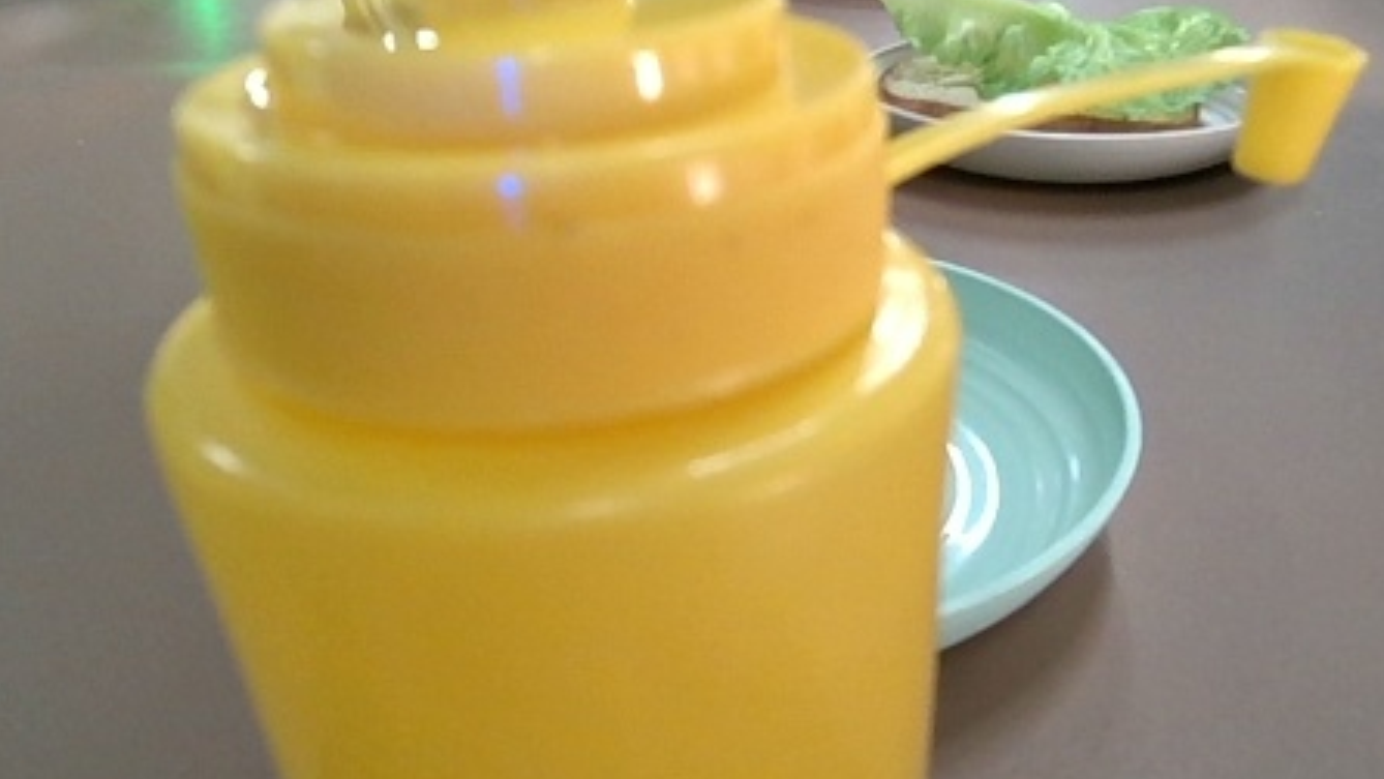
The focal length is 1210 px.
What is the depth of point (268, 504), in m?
0.065
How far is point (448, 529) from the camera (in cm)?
6.3
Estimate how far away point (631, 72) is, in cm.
6.2
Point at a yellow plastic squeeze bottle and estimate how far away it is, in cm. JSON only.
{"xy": [553, 389], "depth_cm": 6.4}
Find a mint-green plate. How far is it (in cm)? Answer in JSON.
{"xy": [1050, 420], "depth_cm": 30.0}
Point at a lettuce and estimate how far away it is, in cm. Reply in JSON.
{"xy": [988, 38], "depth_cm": 54.0}
